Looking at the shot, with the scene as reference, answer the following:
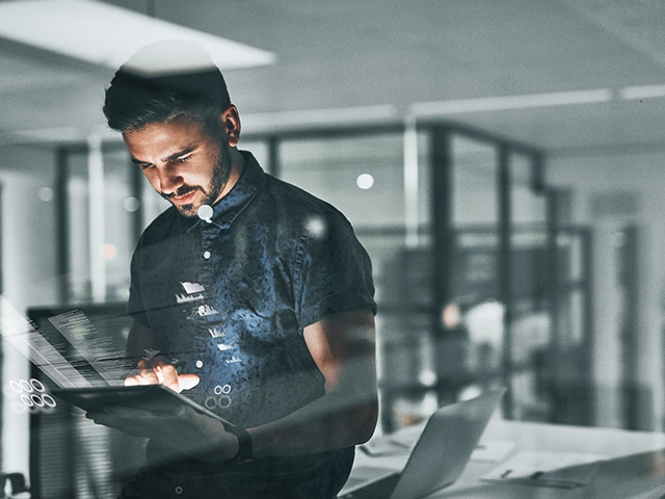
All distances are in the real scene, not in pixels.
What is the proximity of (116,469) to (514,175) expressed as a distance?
3.76ft

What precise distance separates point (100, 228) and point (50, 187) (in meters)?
0.19

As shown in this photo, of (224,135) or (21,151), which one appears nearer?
(224,135)

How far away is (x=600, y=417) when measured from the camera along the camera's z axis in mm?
1610

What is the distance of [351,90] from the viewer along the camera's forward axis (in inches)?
68.8

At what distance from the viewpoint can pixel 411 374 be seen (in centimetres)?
172

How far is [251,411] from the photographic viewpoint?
1.72 metres

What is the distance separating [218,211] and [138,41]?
1.68 ft

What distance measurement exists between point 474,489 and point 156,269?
2.86 ft

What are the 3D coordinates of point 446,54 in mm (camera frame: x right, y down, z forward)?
(245, -421, 1694)

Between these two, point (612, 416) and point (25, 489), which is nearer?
point (612, 416)

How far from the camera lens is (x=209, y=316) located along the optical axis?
1.74m

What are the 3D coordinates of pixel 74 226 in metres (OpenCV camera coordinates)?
(-0.66, -0.06, 1.99)

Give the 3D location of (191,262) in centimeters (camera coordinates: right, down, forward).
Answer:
(-32, 3, 177)

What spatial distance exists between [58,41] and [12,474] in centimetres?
115

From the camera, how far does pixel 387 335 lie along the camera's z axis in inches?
66.4

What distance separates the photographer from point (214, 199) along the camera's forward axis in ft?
5.66

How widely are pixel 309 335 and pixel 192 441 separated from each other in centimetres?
35

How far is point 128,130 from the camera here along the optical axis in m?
1.81

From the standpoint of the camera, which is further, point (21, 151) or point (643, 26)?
point (21, 151)

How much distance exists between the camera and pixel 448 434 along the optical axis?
170cm
